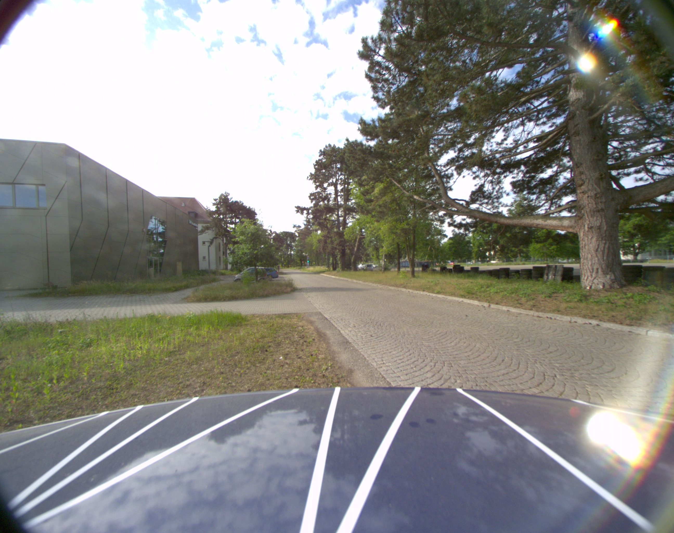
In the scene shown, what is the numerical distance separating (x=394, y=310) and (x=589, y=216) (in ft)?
22.6

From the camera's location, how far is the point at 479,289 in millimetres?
10791

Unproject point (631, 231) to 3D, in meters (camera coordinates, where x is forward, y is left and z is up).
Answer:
(10.56, -13.09, 1.67)

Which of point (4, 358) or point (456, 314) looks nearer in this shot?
point (4, 358)

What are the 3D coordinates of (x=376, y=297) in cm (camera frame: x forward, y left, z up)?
(1146, -186, -136)

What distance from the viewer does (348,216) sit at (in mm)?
40813

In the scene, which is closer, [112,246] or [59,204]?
[59,204]

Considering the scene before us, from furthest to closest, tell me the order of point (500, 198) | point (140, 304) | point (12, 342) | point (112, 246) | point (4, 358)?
point (112, 246), point (500, 198), point (140, 304), point (12, 342), point (4, 358)

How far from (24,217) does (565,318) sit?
28.9 metres

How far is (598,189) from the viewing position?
737cm

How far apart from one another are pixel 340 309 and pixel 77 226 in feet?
68.7

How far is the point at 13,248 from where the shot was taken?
15.6 metres

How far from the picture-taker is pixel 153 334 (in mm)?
5595

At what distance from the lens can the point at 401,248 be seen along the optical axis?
74.9 feet

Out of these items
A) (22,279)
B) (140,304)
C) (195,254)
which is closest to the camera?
(140,304)

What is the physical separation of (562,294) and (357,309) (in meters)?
7.03

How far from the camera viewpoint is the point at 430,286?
511 inches

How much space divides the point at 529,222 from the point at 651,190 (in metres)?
3.22

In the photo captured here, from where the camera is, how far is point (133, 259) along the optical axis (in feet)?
76.7

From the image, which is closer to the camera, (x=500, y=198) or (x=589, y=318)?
(x=589, y=318)

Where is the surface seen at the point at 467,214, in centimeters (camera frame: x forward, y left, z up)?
(1146, -623, 265)

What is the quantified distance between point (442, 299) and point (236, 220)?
55.7 metres

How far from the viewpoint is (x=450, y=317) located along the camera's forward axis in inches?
274
